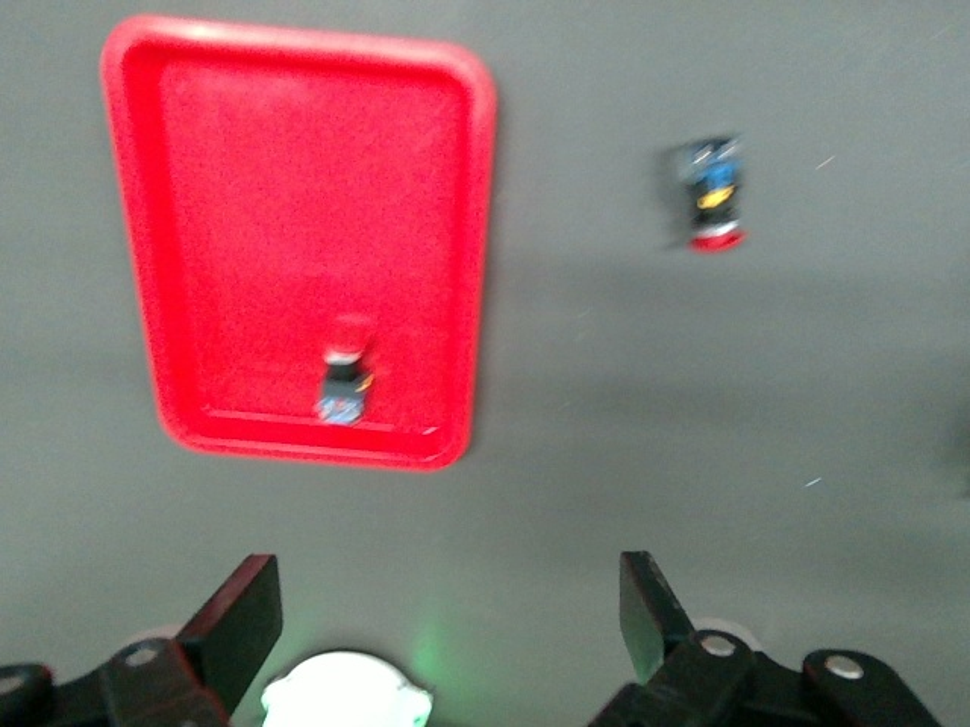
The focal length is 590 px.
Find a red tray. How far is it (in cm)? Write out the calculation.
Position in the image: (305, 170)
Edges: (269, 454), (303, 31)
Apparent span = √((303 − 269)² + (454 − 31)²) = 424 px
Real span ≈ 32.9 cm
Distance from the camera = focal length × real span ÷ apparent span = 590 × 32.9 ÷ 424 = 45.8 cm
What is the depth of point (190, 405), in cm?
50.7
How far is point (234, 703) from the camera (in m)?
0.124
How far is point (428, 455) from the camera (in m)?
0.511
